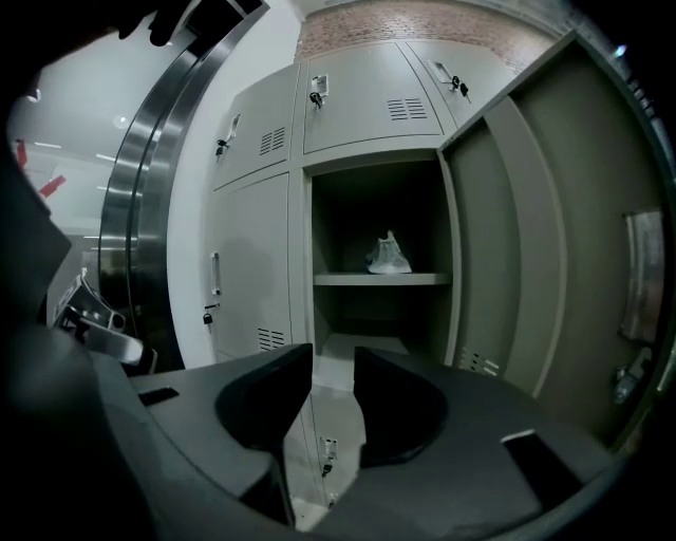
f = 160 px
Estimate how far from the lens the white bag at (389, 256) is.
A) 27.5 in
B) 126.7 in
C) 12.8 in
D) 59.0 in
C

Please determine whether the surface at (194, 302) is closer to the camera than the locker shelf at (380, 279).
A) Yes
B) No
B

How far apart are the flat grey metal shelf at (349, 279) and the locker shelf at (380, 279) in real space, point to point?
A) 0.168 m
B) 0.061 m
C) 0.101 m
B

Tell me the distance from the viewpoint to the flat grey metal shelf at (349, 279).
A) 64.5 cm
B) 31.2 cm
B

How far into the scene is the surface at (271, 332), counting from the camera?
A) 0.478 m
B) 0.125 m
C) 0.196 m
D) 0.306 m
D

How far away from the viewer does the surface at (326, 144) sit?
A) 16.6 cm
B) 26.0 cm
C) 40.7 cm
B

